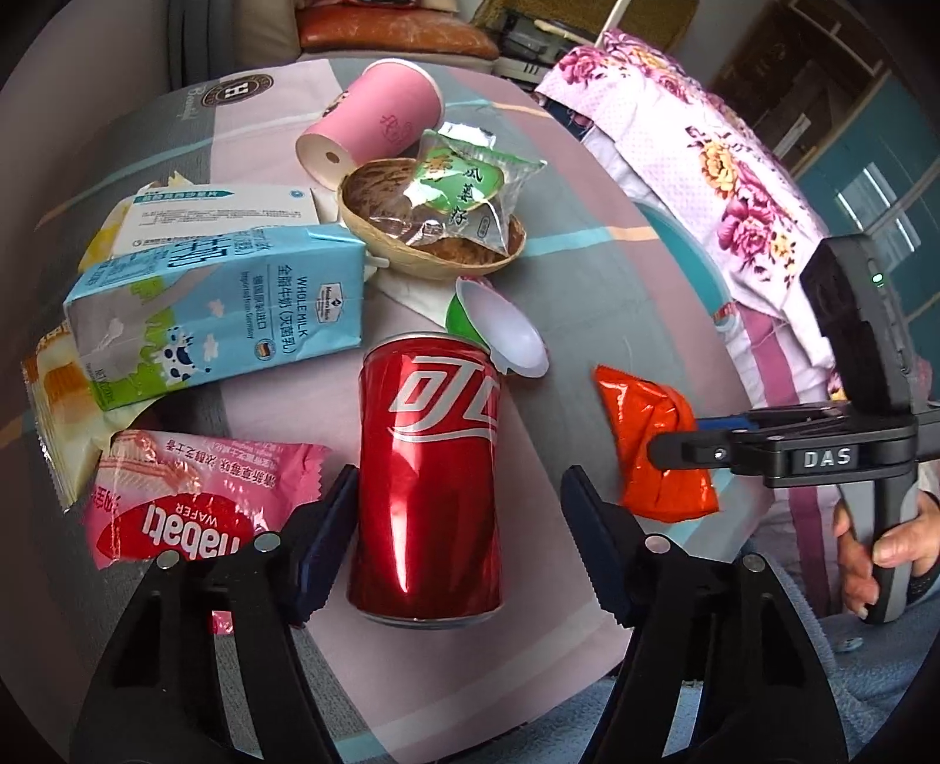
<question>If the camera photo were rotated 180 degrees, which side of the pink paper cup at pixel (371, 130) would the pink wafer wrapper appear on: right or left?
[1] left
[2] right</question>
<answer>[2] right</answer>
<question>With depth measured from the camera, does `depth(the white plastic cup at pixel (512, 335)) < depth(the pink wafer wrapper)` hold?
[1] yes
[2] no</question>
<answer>[2] no</answer>
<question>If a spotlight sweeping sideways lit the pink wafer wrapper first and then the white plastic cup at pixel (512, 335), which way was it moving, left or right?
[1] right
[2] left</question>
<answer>[1] right</answer>
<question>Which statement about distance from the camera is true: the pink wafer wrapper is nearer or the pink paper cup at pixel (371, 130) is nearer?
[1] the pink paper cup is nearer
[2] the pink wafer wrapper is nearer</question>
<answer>[2] the pink wafer wrapper is nearer</answer>
